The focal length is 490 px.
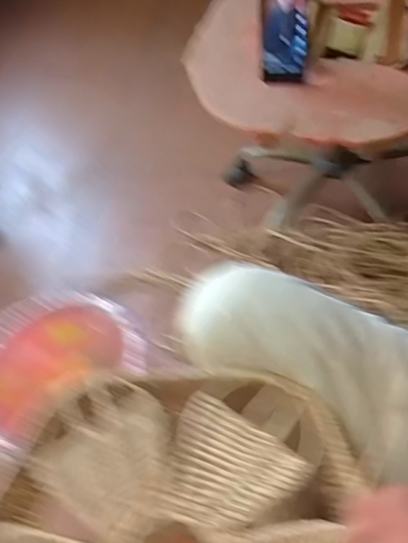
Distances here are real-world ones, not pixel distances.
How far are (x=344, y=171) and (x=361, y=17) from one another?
302 millimetres

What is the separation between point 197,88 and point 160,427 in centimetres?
57.9

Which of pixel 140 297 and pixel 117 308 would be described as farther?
pixel 140 297

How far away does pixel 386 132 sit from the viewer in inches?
28.29

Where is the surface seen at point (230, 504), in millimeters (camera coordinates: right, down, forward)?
(22, 193, 395)

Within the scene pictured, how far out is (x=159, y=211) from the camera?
3.848ft

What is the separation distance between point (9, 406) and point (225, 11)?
0.67 metres

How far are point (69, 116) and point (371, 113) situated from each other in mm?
954

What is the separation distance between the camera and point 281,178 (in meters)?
1.16

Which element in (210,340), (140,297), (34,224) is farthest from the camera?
(34,224)

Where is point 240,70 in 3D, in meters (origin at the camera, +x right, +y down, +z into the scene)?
(0.058, -0.315, 0.781)

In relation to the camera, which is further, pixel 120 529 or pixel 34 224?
pixel 34 224

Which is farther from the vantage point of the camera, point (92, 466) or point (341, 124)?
point (341, 124)

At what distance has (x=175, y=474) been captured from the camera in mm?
410

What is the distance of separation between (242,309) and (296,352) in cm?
6.4

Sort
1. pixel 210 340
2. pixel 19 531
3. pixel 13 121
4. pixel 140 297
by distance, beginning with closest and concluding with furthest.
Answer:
pixel 19 531, pixel 210 340, pixel 140 297, pixel 13 121

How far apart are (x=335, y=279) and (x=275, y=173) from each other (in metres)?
0.34

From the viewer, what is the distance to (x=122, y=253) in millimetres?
1120

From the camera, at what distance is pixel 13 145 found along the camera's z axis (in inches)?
59.37

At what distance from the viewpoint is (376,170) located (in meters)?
1.10

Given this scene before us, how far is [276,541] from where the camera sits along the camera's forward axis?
37.4 centimetres

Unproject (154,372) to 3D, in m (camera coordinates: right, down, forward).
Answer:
(-0.070, 0.144, 0.693)

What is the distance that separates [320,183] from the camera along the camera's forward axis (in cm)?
107.5
